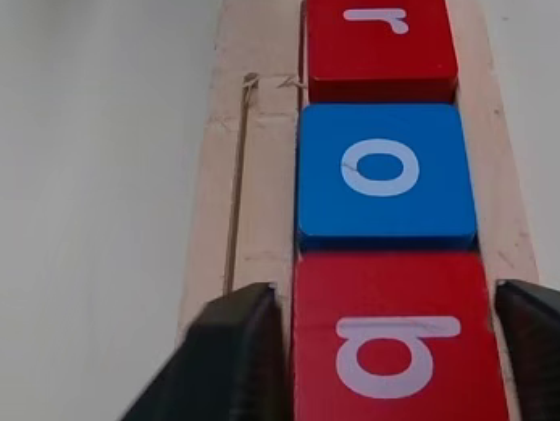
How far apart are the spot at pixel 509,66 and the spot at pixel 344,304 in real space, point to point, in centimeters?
7.8cm

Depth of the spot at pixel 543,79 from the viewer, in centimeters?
14.3cm

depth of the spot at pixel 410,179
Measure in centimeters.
11.7cm

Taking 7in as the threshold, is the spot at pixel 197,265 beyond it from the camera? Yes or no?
no

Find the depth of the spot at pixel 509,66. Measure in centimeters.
14.6cm

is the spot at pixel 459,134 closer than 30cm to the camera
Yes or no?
yes

